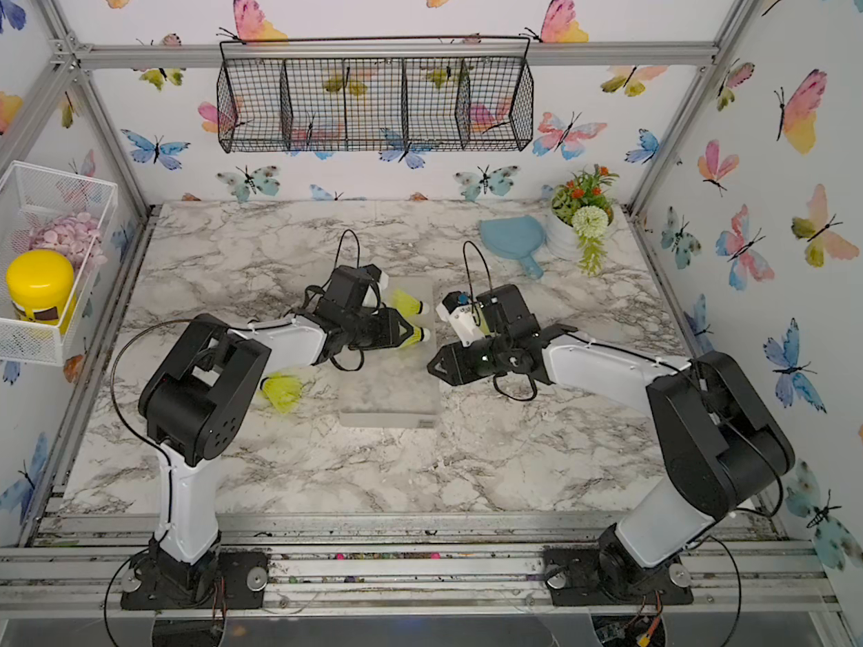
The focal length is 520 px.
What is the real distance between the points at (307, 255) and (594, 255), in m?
0.592
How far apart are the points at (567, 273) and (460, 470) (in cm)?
49.7
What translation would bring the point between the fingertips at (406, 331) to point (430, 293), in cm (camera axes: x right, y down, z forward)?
5.1, -6.6, 5.0
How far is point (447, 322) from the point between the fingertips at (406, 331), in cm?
11.7
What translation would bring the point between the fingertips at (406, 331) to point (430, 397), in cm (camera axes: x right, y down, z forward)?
4.1, 11.6, -2.9
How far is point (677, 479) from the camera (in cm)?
49.8
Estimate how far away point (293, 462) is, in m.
0.866
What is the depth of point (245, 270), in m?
1.120
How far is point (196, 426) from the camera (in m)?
0.512
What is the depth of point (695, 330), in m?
1.064
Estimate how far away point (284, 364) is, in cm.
65.1
